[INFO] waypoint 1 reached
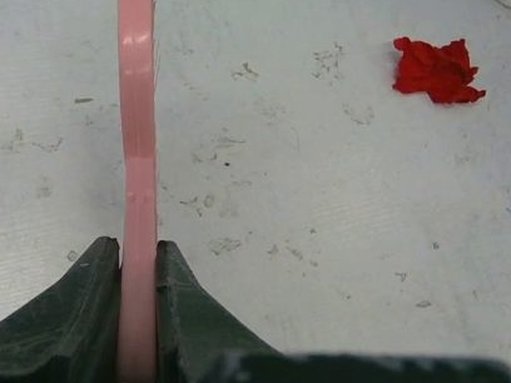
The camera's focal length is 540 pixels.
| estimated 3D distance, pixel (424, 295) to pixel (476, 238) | 6 centimeters |
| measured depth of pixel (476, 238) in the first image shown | 43 centimeters |
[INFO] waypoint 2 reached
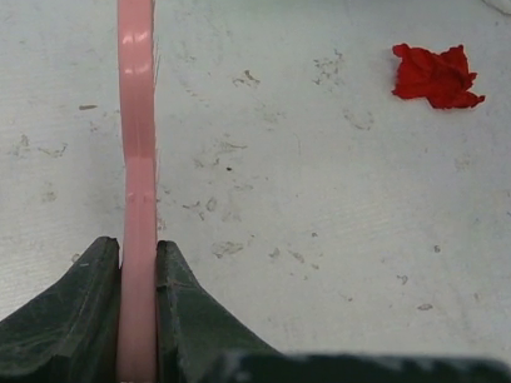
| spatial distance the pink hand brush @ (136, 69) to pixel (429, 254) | 33 centimeters |
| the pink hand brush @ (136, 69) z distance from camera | 14 centimeters |
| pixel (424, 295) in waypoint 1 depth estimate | 41 centimeters |
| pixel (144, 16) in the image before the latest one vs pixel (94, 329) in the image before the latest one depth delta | 5 centimeters |
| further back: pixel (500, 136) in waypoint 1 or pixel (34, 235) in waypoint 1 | Pixel (500, 136) in waypoint 1 |
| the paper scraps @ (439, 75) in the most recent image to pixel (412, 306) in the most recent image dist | 18 centimeters |
